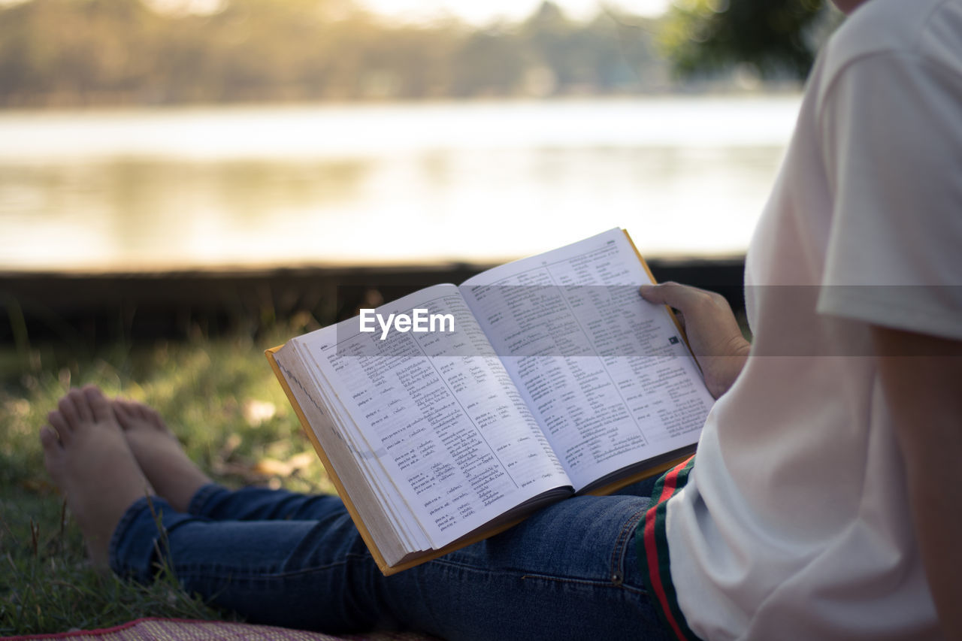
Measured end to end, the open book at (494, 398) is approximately 29 cm.
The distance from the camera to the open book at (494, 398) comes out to 88 cm.
